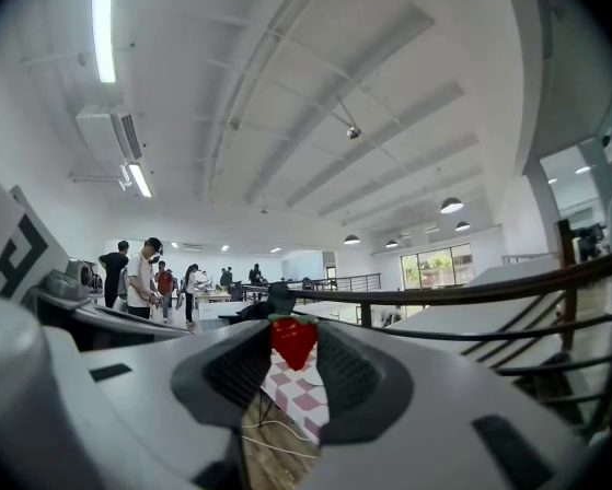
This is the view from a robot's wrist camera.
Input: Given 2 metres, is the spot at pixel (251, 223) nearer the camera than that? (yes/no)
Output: no
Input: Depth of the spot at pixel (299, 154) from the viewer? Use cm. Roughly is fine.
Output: 314
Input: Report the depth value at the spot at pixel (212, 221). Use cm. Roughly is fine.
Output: 404
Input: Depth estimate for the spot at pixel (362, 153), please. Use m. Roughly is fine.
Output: 3.07
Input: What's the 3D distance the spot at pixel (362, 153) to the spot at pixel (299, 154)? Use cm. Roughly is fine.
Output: 132
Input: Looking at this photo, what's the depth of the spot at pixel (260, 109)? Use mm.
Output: 1963
